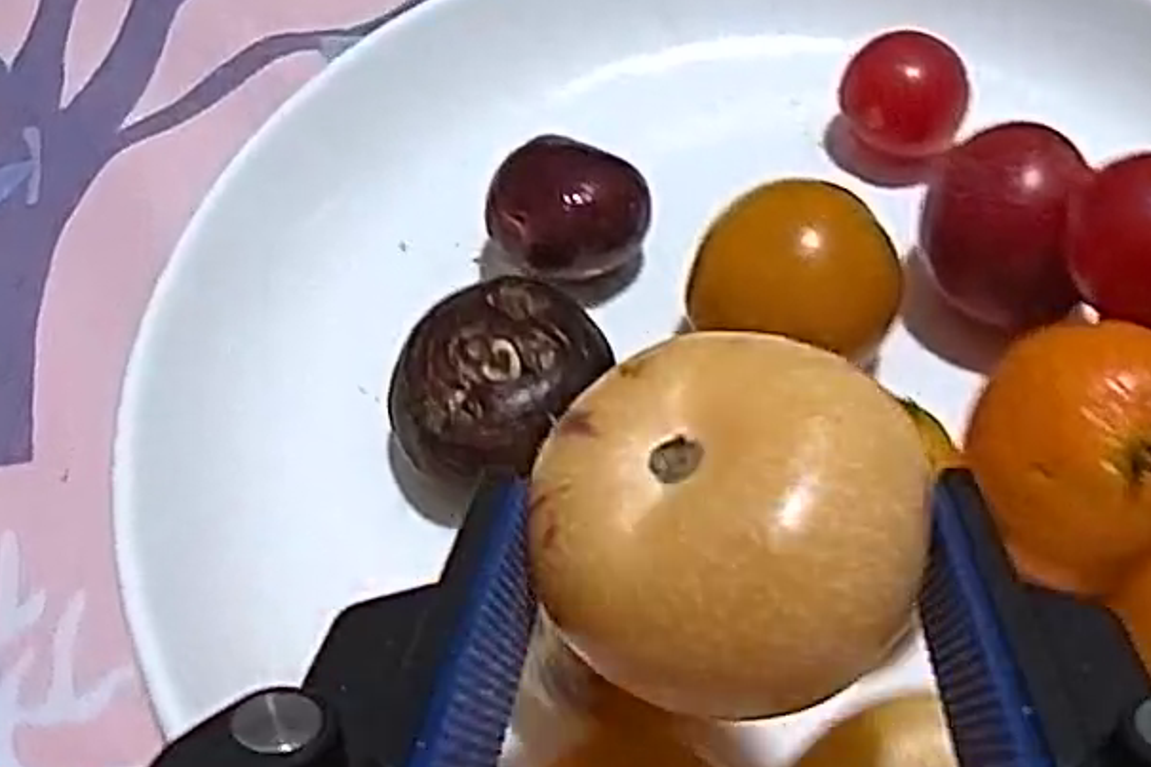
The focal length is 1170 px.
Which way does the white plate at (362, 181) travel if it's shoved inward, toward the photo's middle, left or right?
right
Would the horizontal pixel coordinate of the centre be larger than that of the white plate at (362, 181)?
yes
